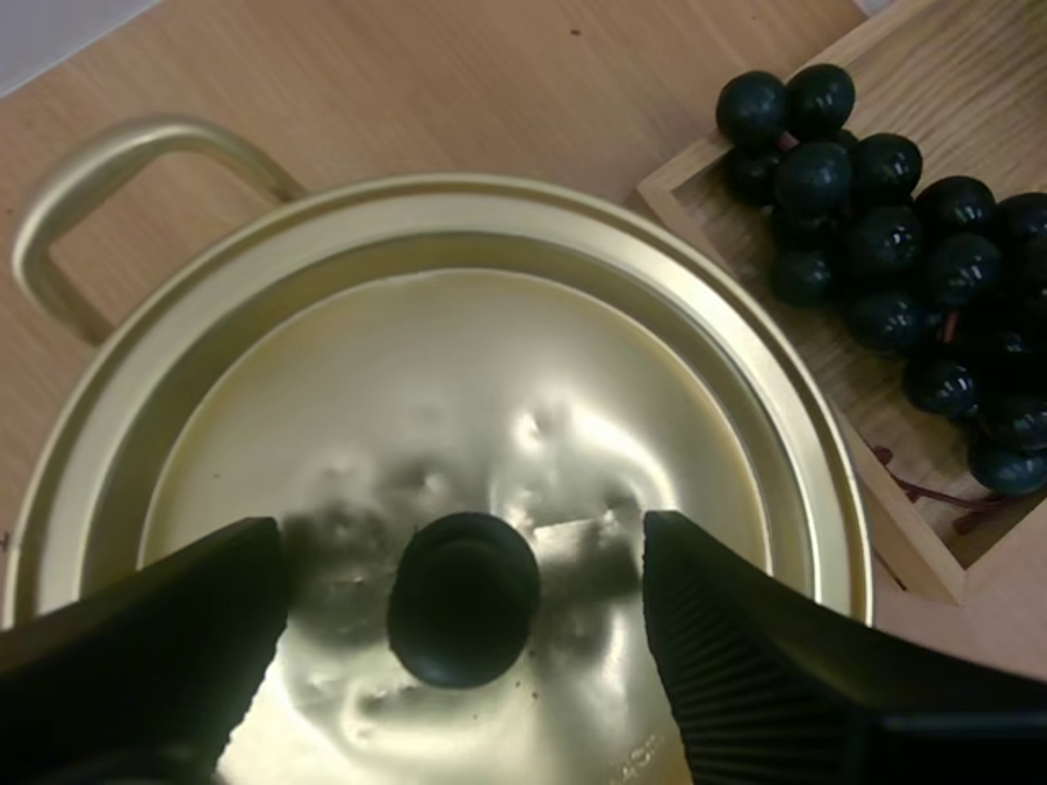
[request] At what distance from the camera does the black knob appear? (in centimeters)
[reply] about 10.1 centimeters
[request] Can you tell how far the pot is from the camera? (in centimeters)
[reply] about 14.0 centimeters
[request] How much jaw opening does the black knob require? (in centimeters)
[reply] about 2.3 centimeters
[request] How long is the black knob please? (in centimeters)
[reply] about 3.3 centimeters
